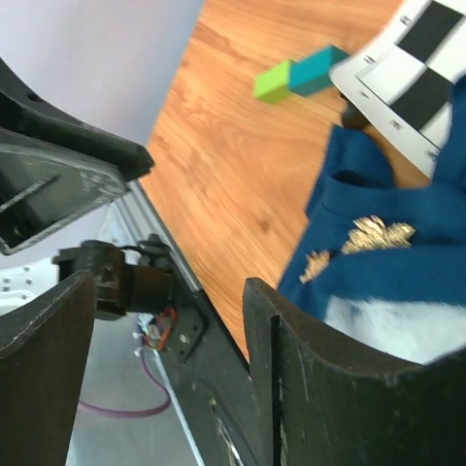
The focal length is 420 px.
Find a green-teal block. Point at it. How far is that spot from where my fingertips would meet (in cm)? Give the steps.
Where the fingertips would meet: at (167, 281), depth: about 14.9 cm
Green-teal block: at (310, 80), depth: about 37.4 cm
Forward = object depth - fingertip depth = 37.4 - 14.9 = 22.5 cm
Right of the fingertips: about 11.9 cm
Down from the fingertips: about -15.3 cm
Straight-line distance = sqrt(forward^2 + right^2 + down^2) = sqrt(22.5^2 + 11.9^2 + (-15.3)^2) = 29.7 cm
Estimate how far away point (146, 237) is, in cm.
65.7
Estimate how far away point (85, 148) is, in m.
0.220
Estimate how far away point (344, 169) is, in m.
0.337
